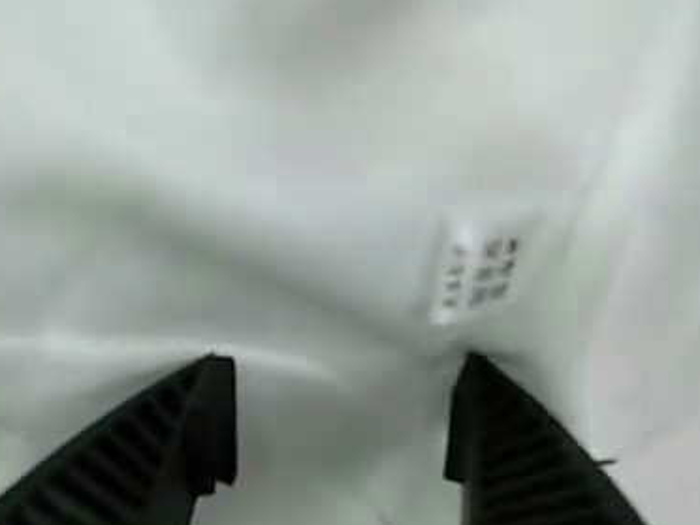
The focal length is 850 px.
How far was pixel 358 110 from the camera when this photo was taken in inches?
5.28

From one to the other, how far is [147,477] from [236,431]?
3.1 centimetres

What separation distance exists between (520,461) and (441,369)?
3.9 centimetres

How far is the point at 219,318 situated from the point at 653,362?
7.8 centimetres

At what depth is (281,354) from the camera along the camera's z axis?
0.148 m

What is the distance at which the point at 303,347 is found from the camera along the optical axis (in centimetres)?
14.8

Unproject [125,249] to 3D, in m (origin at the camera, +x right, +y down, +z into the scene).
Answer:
(-0.038, -0.002, 0.141)

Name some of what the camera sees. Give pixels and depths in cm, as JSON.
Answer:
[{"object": "sewn-in label", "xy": [475, 275], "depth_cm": 14.1}]

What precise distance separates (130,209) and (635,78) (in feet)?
0.269

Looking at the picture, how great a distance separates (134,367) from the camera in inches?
5.87

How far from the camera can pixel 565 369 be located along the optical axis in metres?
0.153

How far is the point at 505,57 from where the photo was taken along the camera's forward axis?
13.3cm

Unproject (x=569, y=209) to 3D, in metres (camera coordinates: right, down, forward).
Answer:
(0.035, -0.008, 0.140)

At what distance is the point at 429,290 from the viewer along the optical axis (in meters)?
0.141

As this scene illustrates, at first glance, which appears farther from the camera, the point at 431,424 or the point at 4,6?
the point at 431,424

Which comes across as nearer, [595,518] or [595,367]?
[595,518]

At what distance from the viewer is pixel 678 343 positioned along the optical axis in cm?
15.6

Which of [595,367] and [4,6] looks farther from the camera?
[595,367]
